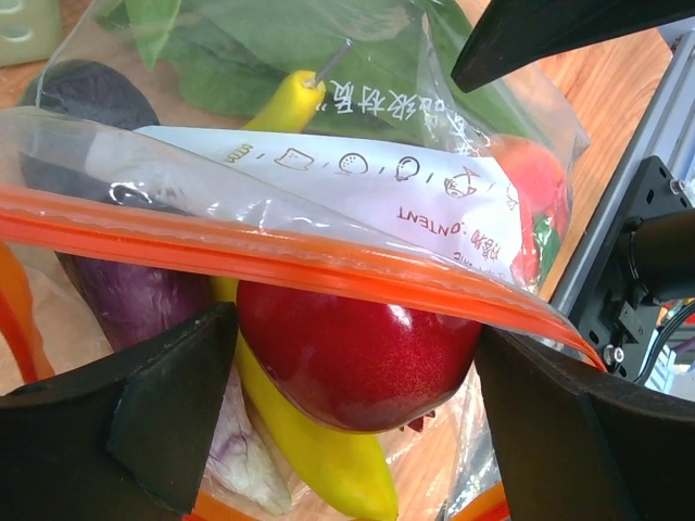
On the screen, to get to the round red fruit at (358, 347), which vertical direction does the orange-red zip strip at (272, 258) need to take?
down
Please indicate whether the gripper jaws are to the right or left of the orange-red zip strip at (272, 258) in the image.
right
